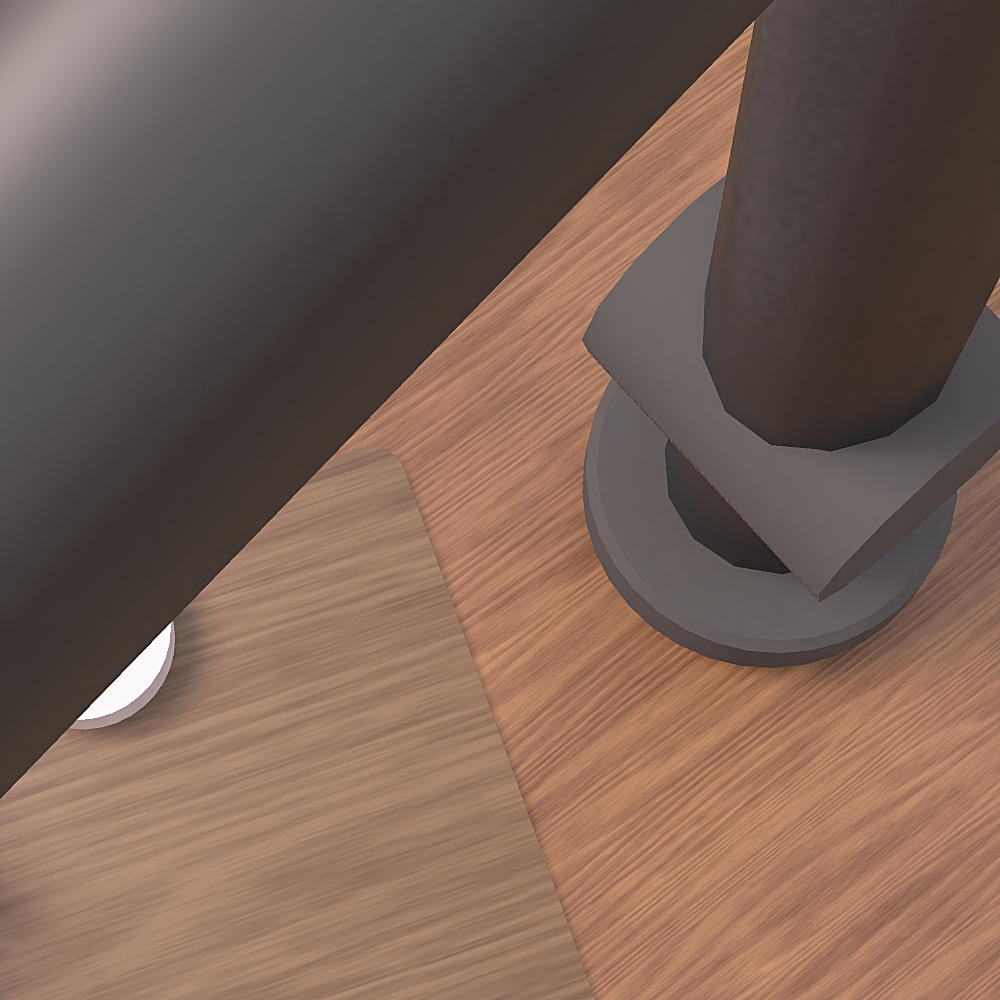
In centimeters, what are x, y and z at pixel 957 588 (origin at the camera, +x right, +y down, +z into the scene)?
(17.9, 3.5, 108.5)

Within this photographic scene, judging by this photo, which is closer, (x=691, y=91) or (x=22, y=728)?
(x=22, y=728)

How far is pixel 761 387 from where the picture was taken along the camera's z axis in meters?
0.85

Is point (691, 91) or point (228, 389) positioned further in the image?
point (691, 91)

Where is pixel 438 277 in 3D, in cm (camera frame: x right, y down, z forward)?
(-0.8, -2.8, 35.3)

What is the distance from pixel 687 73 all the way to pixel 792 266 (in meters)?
0.38

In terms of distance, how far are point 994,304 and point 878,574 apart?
13.8cm

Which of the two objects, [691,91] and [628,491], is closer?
[628,491]

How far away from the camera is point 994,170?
2.107 ft

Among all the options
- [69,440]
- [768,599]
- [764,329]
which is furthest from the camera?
[768,599]

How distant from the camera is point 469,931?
104.3 centimetres

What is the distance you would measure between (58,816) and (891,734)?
0.32 m

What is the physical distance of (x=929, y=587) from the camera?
1.08m

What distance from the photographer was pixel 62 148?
335mm

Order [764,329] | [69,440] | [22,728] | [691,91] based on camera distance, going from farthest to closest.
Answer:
1. [691,91]
2. [764,329]
3. [22,728]
4. [69,440]

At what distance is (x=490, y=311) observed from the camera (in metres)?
1.11

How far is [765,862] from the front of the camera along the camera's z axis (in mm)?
1055

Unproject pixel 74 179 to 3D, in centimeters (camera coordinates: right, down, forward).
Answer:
(-5.1, -3.9, 33.5)

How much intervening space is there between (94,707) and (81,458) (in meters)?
0.71

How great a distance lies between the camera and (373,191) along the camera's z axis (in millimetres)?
339

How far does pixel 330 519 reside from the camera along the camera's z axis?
1.08 meters

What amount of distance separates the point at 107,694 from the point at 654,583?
21.1 cm

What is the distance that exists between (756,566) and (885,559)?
0.05 m
